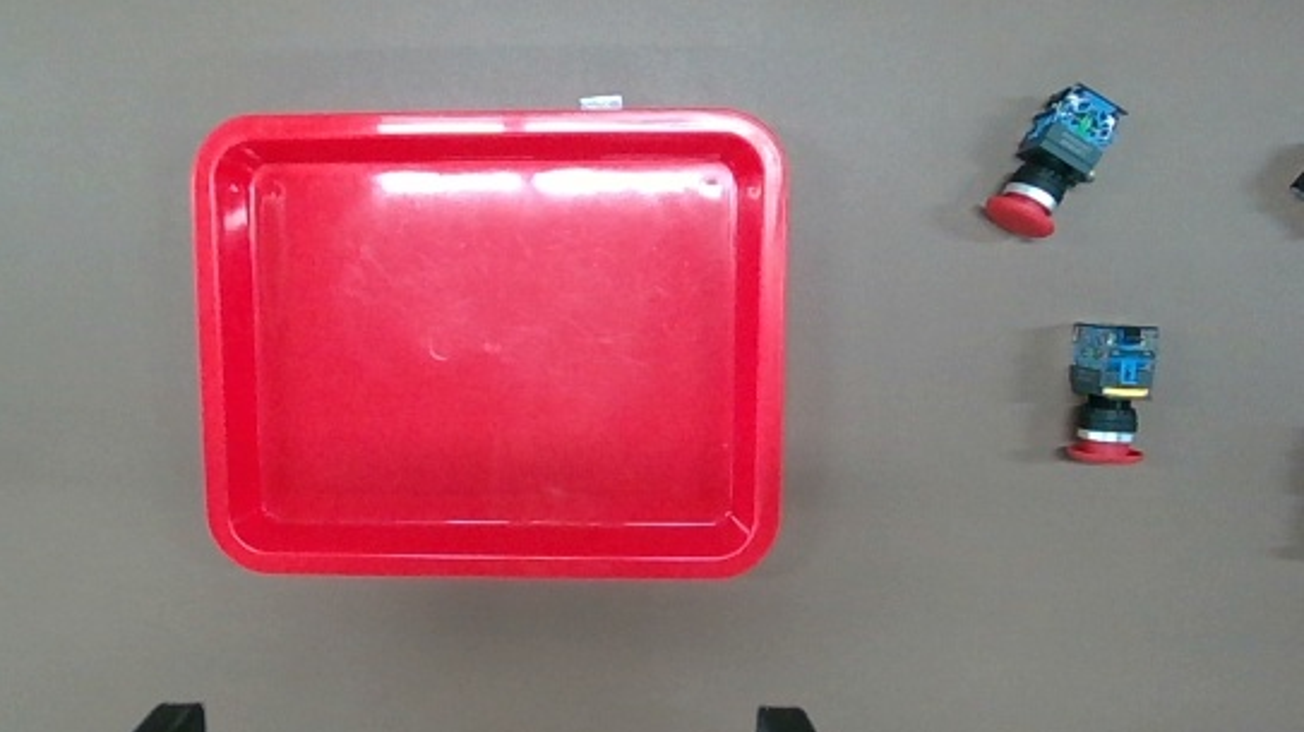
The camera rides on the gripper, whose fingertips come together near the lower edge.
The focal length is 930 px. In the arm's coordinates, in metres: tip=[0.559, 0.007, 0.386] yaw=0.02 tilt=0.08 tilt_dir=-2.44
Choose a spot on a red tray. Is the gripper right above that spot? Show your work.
Red tray: at (488, 344)
Where the gripper would land: (566, 384)
Error right in the picture ~ -0.046 m
Error up in the picture ~ 0.026 m
Picture right, in the arm's axes = (cos(yaw), sin(yaw)) = (cos(0.02), sin(0.02)) = (1.000, 0.020)
Picture up, in the arm's axes = (-sin(yaw), cos(yaw)) = (-0.020, 1.000)
Move = error right * picture right + error up * picture up = -0.046 * (1.000, 0.020) + 0.026 * (-0.020, 1.000) = (-0.047, 0.025) m
Goal = tip + move = (0.559, 0.007) + (-0.047, 0.025) = (0.512, 0.032) m
Distance to move = sqrt((-0.047)**2 + 0.025**2) = 0.053 m
Lined up (within 0.02 m)? 0.053 >= 0.02, so no
